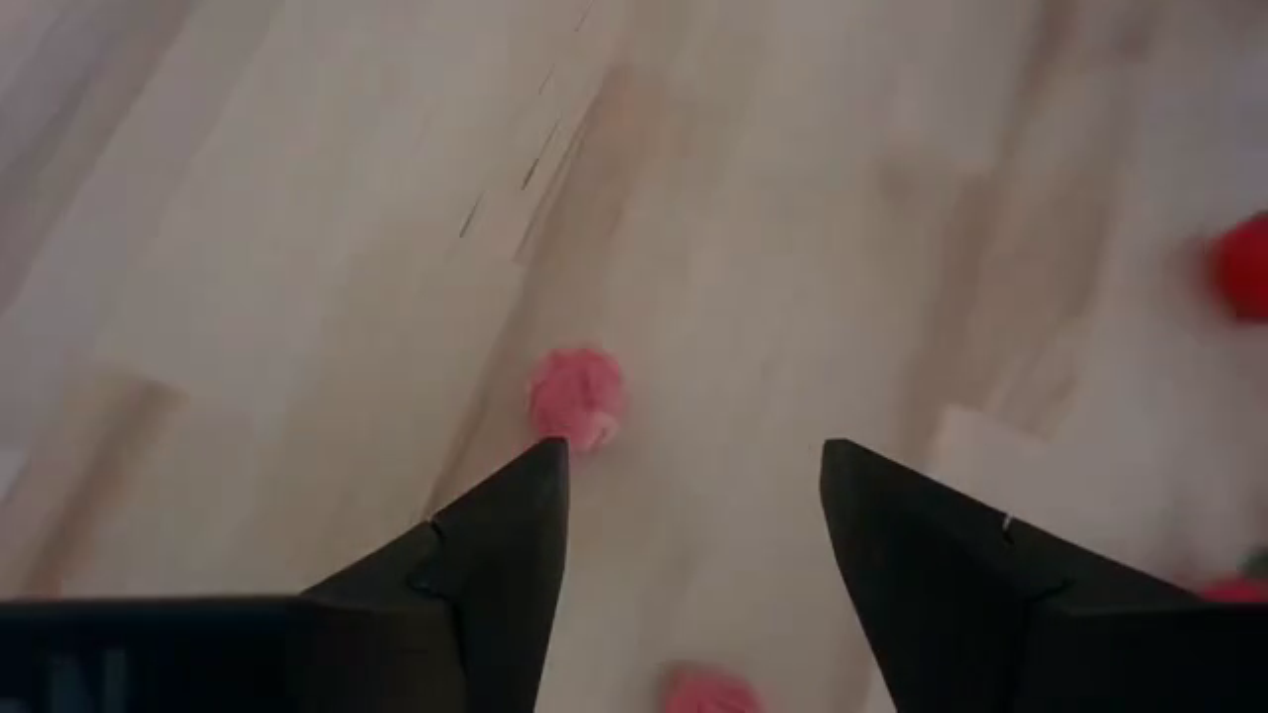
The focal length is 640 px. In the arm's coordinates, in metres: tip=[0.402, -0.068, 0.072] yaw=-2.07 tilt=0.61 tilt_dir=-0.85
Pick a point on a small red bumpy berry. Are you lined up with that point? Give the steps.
Small red bumpy berry: at (1239, 260)
Spot straight below the gripper: (610, 485)
Error right in the image ≈ 0.221 m
Error up in the image ≈ 0.078 m
Image right, in the arm's axes = (cos(yaw), sin(yaw)) = (cos(-2.07), sin(-2.07)) = (-0.479, -0.878)
Image up, in the arm's axes = (-sin(yaw), cos(yaw)) = (0.878, -0.479)
Move = error right · image right + error up · image up = 0.221 · (-0.479, -0.878) + 0.078 · (0.878, -0.479) = (-0.037, -0.231) m
Goal = tip + move = (0.402, -0.068) + (-0.037, -0.231) = (0.365, -0.299) m
Length of the move = √((-0.037)² + (-0.231)²) = 0.234 m
Lined up (within 0.02 m)? 0.234 ≥ 0.02, so no
